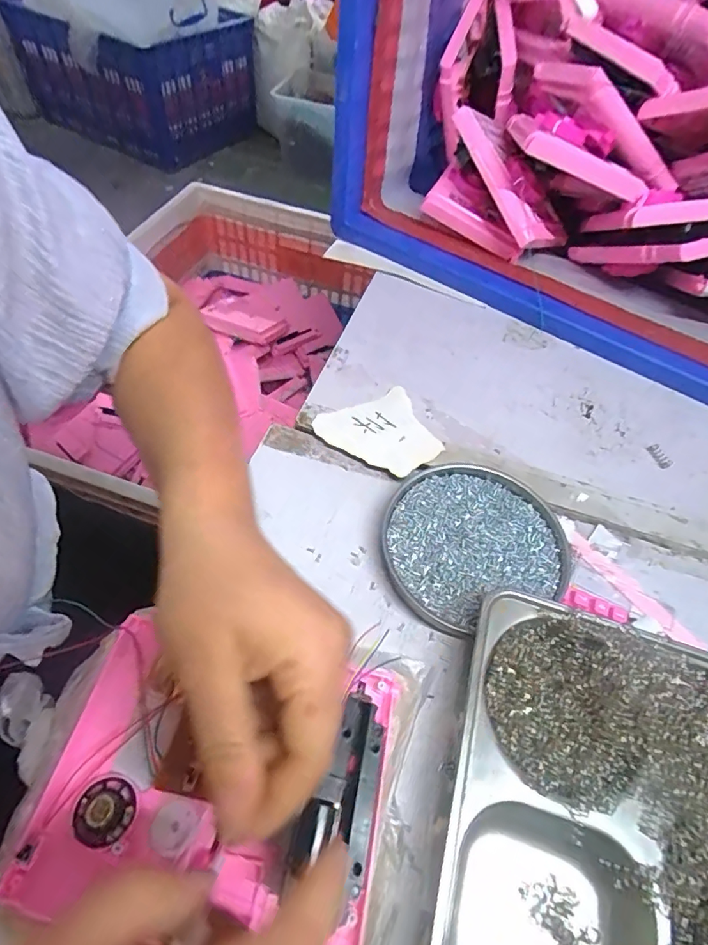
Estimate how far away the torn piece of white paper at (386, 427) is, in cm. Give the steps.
Endpoints: (312, 422), (444, 448)
Actual size ≈ 12.0 cm
Size in the image = √((444 − 312)² + (448 − 422)²) = 135 px
Focal length ≈ 490 px
Depth = focal length × actual size ÷ size in the image = 490 × 12.0 ÷ 135 = 43.6 cm
